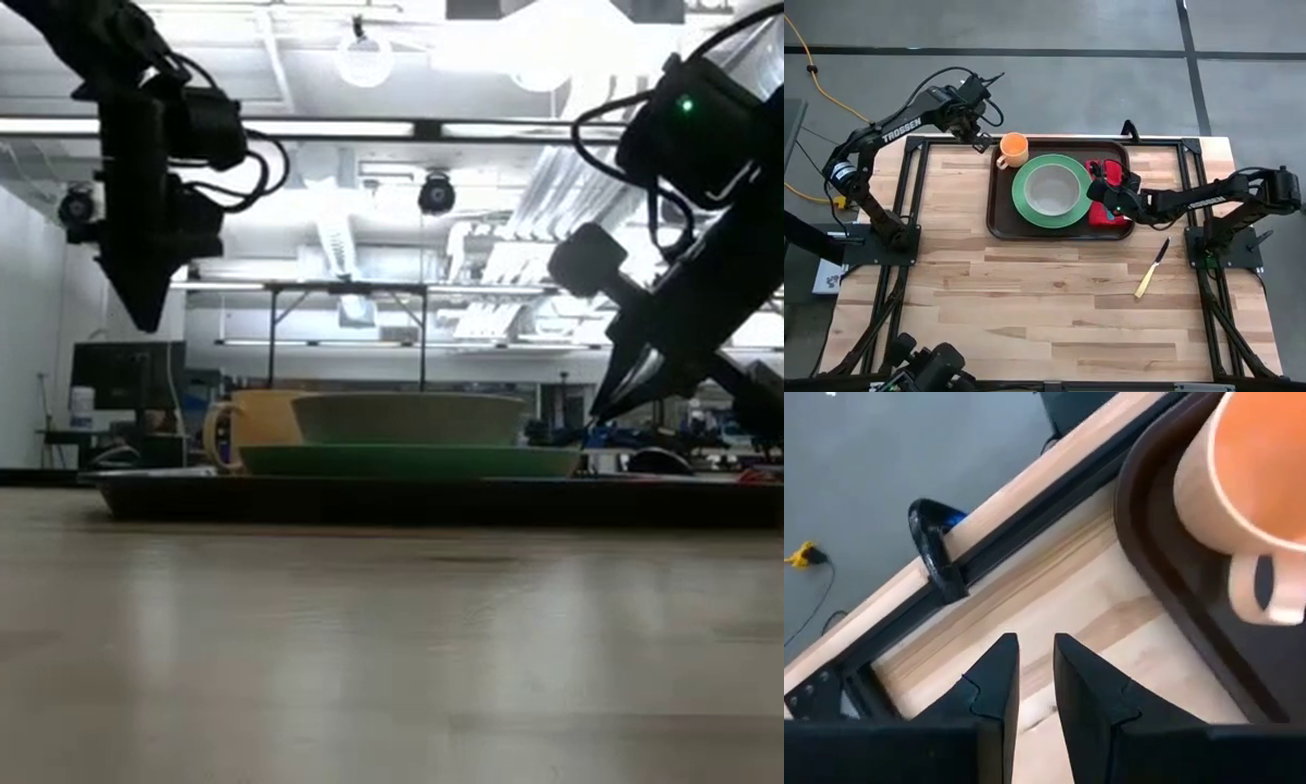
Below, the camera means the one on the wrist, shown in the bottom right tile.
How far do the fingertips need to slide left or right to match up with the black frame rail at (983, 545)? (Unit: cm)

That's 2.8 cm to the left.

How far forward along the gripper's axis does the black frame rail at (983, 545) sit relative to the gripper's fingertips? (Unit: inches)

6.0 in.

